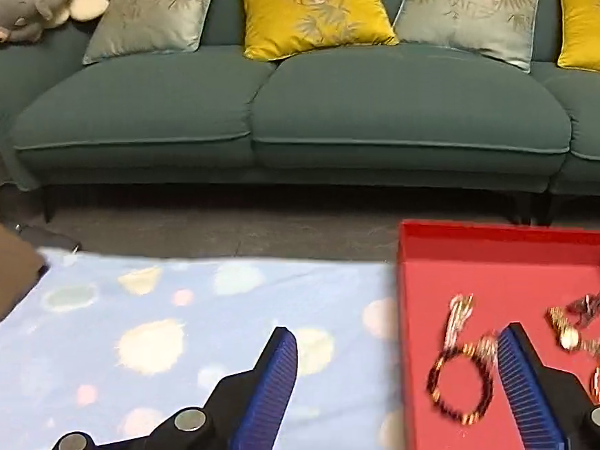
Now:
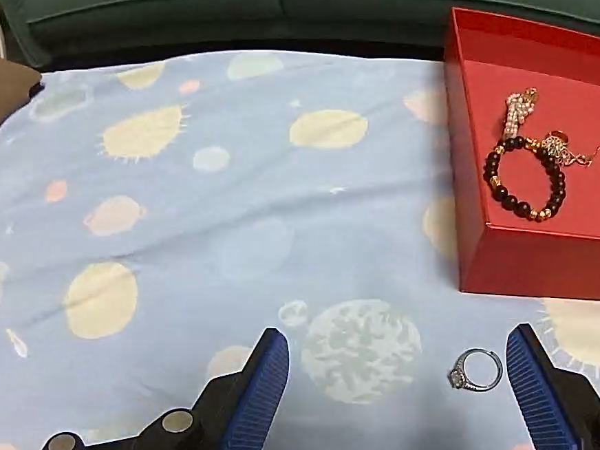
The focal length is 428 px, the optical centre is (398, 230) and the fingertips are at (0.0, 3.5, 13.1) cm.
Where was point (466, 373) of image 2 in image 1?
out of view
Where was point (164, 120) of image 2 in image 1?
[168, 336]
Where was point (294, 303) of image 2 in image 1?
out of view
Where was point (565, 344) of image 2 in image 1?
out of view
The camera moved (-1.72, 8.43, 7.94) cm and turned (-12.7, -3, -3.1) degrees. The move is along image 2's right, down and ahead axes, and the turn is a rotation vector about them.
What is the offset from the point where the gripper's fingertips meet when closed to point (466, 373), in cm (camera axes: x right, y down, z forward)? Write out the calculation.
Same point in image 1: out of view, so can't triangulate
Estimated depth ~ 17.5 cm
Right of the camera ~ 2.9 cm
Down from the camera ~ 6.1 cm
From the fingertips = (right, down, depth) - fingertips = (2.9, 6.1, 17.5) - (0.0, 3.5, 13.1) = (2.9, 2.6, 4.4) cm
Is that point where the fingertips would close? no
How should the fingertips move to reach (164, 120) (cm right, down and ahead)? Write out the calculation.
Same point in image 1: (168, 336)
Lens distortion: too large to triangulate
Estimated depth ~ 26.6 cm
Right of the camera ~ -16.8 cm
Down from the camera ~ -7.9 cm
From the fingertips = (right, down, depth) - fingertips = (-16.8, -7.9, 26.6) - (0.0, 3.5, 13.1) = (-16.8, -11.4, 13.5) cm
Is that point where the fingertips would close? no
